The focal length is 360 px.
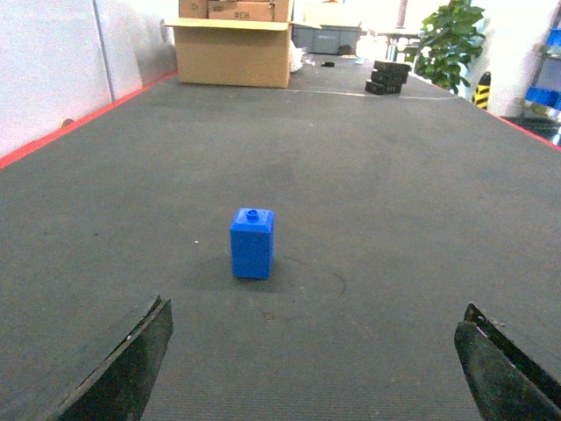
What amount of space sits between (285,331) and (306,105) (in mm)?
1015

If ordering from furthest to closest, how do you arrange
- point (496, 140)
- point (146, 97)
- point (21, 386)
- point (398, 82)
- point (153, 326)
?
point (398, 82) → point (146, 97) → point (496, 140) → point (21, 386) → point (153, 326)

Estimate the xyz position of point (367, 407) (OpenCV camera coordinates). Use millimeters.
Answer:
(67, 157, 293)

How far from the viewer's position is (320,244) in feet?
1.617

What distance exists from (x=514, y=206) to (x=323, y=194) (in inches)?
13.43

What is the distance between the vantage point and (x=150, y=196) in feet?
1.968

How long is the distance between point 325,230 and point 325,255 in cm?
6.6

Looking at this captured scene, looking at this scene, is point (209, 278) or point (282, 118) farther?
point (282, 118)

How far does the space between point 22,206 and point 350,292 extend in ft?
1.723

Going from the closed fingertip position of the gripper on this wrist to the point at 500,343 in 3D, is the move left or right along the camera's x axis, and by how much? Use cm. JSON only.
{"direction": "right", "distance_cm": 4.3}

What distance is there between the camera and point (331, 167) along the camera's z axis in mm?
746

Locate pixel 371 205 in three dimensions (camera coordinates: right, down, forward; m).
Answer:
(0.143, -0.023, 0.606)

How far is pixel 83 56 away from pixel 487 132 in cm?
119.2

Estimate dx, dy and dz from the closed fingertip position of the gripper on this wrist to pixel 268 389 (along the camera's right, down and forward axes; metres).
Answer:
(-0.025, 0.124, 0.203)

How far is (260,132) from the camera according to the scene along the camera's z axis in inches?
37.17

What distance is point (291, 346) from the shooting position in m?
0.342

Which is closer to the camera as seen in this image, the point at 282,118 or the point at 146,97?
the point at 282,118

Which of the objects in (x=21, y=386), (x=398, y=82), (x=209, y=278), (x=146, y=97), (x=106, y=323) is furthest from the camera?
(x=398, y=82)

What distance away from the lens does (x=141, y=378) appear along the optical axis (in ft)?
0.271

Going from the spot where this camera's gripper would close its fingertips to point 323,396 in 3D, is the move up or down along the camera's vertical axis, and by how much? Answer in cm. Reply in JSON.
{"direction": "down", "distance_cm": 12.8}

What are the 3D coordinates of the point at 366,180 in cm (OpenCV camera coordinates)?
(15.6, -7.7, 69.8)

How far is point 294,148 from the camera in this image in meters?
0.842

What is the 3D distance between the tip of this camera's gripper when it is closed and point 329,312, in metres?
0.295

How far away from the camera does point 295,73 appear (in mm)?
1866

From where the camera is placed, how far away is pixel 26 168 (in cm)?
68.7

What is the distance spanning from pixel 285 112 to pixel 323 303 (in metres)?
0.858

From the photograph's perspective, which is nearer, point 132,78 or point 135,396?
point 135,396
